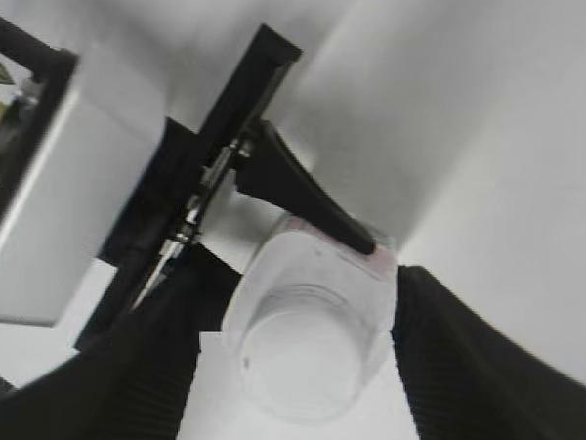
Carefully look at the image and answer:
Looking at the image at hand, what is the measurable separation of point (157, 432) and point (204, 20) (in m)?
0.22

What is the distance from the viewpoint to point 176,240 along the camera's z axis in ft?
0.59

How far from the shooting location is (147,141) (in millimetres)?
111

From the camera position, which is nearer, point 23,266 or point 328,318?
point 23,266

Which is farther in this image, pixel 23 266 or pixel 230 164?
pixel 230 164

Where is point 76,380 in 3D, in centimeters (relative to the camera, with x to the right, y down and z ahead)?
(-3.3, 2.4, 7.4)

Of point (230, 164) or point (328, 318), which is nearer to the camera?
point (328, 318)

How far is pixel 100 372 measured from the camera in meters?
0.08

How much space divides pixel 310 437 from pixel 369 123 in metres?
0.19

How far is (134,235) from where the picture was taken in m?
0.17

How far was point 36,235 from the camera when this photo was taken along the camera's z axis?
11.1 cm

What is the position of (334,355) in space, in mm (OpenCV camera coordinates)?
(12, 40, 143)

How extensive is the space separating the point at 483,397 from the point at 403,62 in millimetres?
199

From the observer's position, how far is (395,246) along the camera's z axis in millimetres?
258

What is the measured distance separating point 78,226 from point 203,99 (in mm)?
168

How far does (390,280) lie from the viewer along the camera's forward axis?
175 millimetres

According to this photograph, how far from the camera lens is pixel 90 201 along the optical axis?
0.11 m
